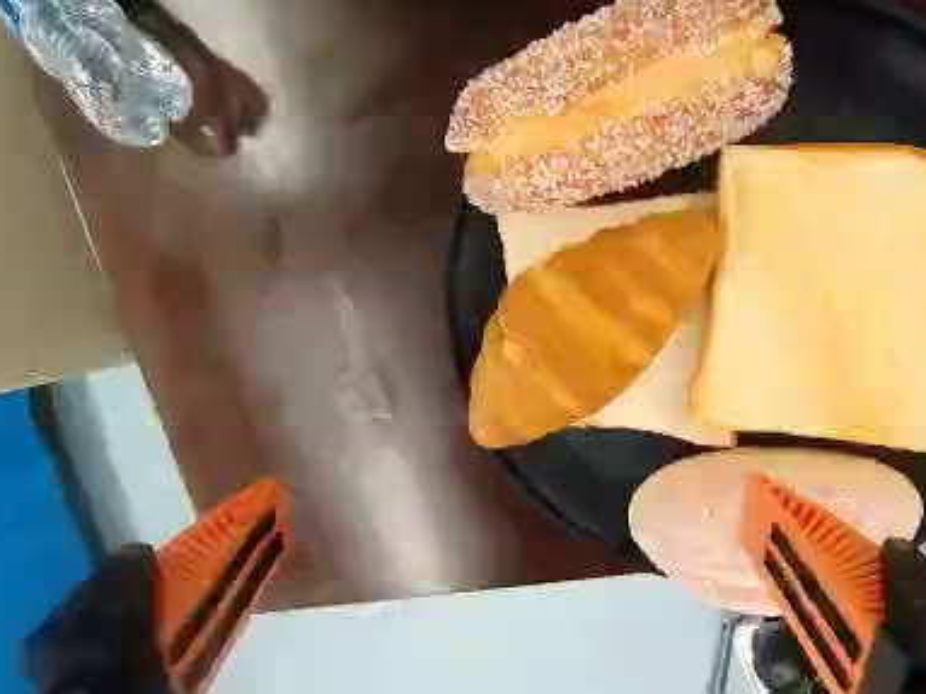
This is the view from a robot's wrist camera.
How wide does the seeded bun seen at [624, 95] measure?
5.9 cm

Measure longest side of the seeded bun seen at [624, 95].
12.4 cm

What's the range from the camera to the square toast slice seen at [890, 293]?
19.9 cm

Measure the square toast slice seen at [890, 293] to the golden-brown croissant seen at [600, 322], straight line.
10.1 cm

